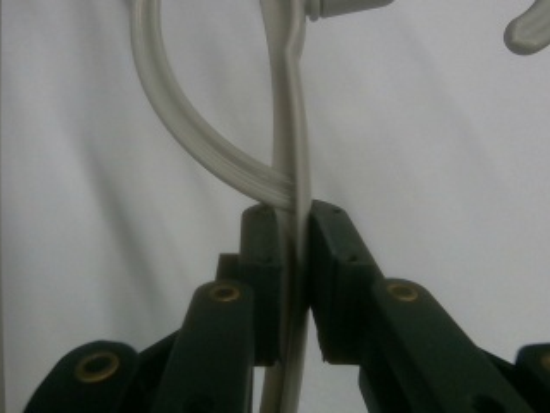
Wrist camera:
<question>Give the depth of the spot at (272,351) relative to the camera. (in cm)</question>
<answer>7.3 cm</answer>
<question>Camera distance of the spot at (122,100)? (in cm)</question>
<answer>18.7 cm</answer>
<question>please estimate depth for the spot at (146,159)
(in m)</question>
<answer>0.184 m</answer>
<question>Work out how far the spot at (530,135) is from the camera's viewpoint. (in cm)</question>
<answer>27.1 cm</answer>
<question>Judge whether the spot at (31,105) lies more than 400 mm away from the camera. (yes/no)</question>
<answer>no</answer>
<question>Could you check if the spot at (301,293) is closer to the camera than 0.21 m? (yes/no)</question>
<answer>yes</answer>
